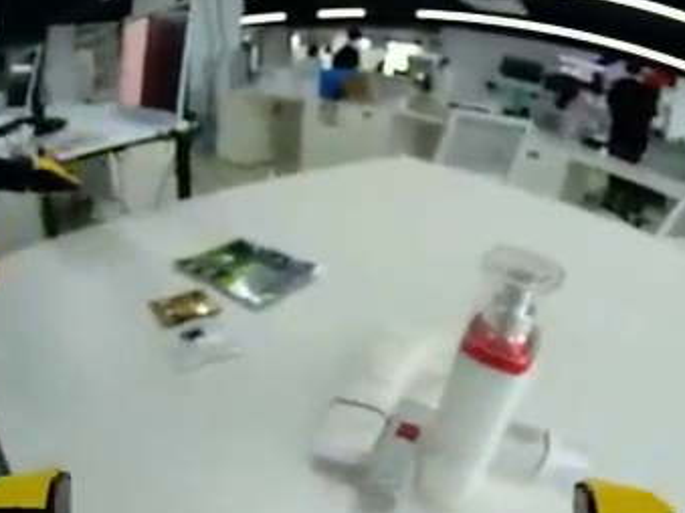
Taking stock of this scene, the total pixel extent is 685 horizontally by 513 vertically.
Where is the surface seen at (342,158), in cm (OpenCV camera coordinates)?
(0.4, -71.5, 306.7)

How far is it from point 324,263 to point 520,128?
1675mm

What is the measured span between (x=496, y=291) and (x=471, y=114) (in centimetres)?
176.8

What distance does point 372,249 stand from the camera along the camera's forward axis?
2.009ft

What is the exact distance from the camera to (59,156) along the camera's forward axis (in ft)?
1.901

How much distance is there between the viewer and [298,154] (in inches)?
143.45

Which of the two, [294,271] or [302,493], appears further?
[294,271]

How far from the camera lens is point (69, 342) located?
0.353 meters

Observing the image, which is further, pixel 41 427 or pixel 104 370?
pixel 104 370

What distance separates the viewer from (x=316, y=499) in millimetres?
242

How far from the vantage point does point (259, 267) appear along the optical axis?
1.715ft

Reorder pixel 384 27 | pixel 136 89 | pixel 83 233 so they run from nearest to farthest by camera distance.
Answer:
pixel 83 233, pixel 136 89, pixel 384 27

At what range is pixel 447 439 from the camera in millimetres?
220

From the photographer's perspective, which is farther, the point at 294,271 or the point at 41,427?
the point at 294,271

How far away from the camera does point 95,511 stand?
7.95 inches

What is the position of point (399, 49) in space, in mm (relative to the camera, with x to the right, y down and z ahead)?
(687, -2464, 4633)

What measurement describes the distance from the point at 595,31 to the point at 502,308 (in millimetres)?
5195

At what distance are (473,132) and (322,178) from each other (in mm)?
1146

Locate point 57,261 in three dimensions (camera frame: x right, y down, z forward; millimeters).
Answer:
(-395, 1, 501)

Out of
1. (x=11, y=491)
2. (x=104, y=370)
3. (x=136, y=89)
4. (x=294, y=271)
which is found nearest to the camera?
(x=11, y=491)

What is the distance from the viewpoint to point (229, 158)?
3874mm

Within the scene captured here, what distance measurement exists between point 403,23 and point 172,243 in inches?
192.69

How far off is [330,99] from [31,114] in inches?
86.87
